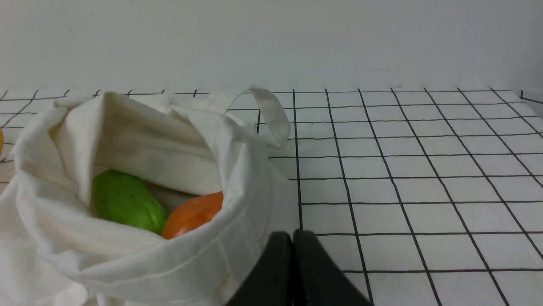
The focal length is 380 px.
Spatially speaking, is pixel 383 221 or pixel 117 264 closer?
pixel 117 264

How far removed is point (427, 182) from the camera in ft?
1.212

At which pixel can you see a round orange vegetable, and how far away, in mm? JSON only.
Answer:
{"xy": [193, 214], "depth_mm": 277}

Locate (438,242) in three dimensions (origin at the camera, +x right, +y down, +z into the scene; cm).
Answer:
(13.2, 6.9, 30.7)

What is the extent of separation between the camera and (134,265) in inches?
7.33

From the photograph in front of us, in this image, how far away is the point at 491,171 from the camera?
387mm

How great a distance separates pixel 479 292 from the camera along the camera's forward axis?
0.886 feet

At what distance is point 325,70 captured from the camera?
527 mm

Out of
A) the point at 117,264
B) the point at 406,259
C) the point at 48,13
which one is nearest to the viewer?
the point at 117,264

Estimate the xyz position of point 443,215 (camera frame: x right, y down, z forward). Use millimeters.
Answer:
(148, 51, 333)

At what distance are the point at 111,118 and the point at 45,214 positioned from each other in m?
0.112

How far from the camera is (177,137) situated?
1.118ft

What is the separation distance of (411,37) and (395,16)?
39mm

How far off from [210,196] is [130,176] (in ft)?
0.279

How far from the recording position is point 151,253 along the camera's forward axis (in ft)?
0.604

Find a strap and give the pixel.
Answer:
[276,121]

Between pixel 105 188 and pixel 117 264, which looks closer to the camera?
pixel 117 264

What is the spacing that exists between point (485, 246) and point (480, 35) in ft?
1.048

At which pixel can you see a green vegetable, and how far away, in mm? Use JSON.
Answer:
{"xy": [127, 201], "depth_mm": 306}

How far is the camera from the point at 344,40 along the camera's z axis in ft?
1.641
